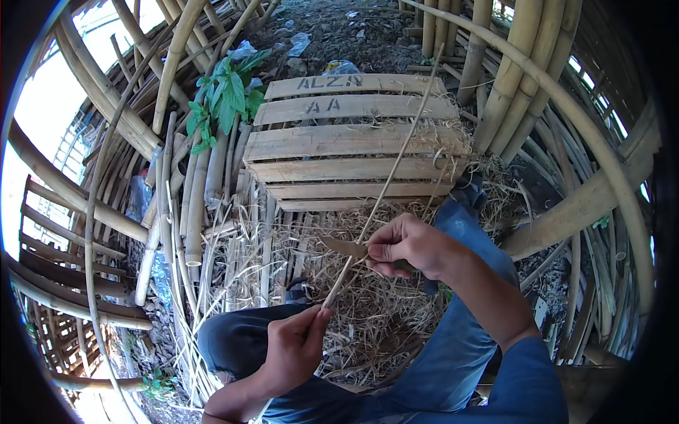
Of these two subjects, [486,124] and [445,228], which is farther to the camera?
[486,124]

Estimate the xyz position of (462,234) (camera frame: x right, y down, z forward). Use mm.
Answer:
(314, 78, 468)

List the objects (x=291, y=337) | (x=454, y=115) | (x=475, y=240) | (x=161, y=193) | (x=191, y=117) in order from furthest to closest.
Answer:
(x=191, y=117)
(x=161, y=193)
(x=454, y=115)
(x=475, y=240)
(x=291, y=337)

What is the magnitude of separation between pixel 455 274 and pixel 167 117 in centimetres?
166.2

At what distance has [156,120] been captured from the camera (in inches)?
31.66

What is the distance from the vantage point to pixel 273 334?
21.2 centimetres

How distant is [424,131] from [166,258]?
44.99 inches

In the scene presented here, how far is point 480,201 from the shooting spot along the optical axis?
64.2cm

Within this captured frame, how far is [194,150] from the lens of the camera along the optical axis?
91.9 centimetres

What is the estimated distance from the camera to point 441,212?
2.152ft

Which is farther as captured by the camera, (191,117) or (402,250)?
(191,117)

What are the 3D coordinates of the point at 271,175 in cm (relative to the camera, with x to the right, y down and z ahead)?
(-18.2, -8.0, 60.1)

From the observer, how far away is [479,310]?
23.0 cm

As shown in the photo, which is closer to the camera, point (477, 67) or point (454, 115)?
point (454, 115)

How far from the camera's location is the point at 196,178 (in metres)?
0.858

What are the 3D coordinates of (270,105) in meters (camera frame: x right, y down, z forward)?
(-0.201, -0.302, 0.600)

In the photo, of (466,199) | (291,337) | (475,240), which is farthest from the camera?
(466,199)

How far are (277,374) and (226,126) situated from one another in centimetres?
100.1

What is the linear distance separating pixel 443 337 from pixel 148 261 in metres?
1.318

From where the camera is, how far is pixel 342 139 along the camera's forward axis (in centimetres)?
51.8

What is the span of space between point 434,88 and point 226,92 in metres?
0.847

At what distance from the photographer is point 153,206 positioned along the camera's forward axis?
83.3 cm

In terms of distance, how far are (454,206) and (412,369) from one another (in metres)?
0.479
